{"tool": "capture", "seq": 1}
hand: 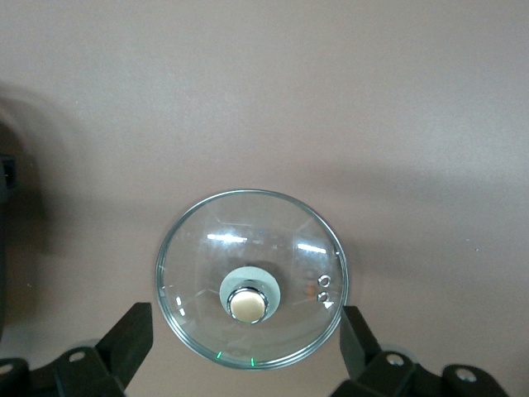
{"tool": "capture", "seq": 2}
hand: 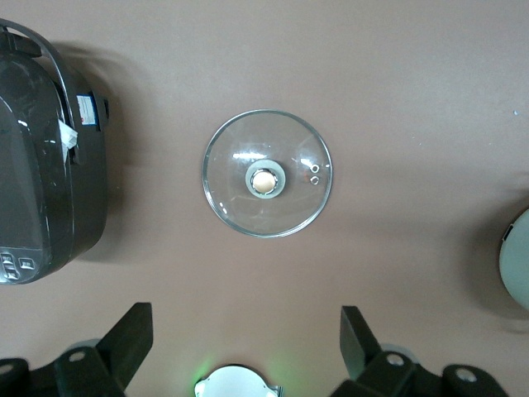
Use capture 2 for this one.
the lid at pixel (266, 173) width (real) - 239 mm.
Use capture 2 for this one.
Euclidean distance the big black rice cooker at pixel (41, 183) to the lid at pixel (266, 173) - 323 mm.
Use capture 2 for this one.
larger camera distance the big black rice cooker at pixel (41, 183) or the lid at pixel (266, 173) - The lid.
